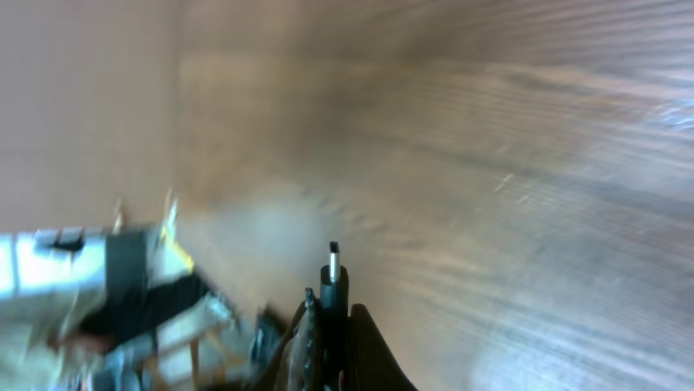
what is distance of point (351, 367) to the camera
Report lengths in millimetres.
around 65 millimetres
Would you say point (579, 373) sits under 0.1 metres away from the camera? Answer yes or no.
no
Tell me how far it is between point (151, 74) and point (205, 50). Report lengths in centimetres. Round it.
around 14 centimetres
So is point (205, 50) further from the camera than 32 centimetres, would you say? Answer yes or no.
yes
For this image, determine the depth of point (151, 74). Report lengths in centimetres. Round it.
around 67 centimetres
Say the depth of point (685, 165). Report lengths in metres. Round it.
around 0.20 metres
